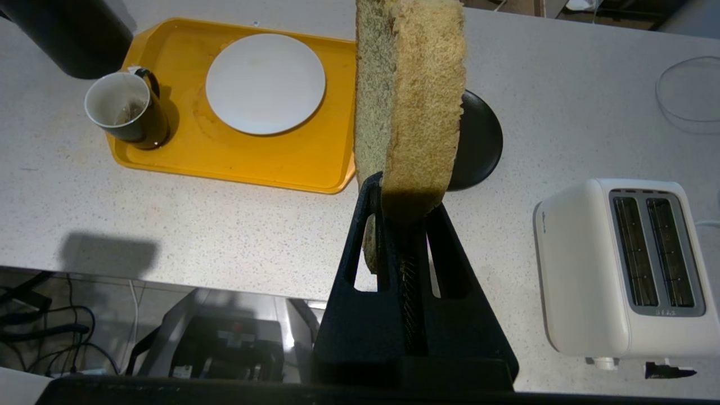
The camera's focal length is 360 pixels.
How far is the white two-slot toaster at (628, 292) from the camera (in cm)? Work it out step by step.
Real span ~ 21.1 cm
Edges: (616, 179), (636, 358)
Span in the image = sqrt((636 - 616)**2 + (358 - 179)**2) = 180 px
Distance from the camera = focal length * real span / span in the image = 360 * 21.1 / 180 = 42.2 cm
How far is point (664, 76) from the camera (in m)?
0.715
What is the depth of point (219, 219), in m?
0.575
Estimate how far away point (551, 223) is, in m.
0.535
